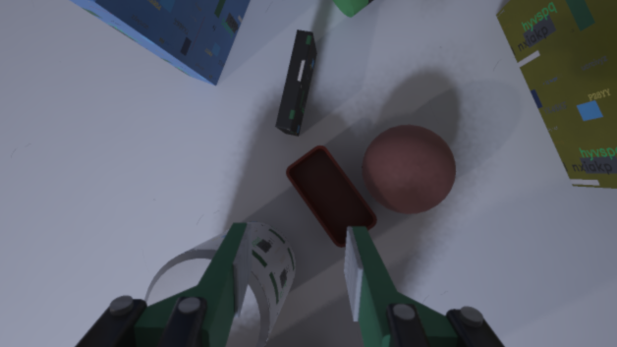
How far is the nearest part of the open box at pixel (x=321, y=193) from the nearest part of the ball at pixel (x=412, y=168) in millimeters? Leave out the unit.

6

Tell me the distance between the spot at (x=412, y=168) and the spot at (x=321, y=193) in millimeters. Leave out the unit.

92

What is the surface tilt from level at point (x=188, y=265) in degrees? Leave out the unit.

1

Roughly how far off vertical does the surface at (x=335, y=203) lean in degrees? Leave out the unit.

90

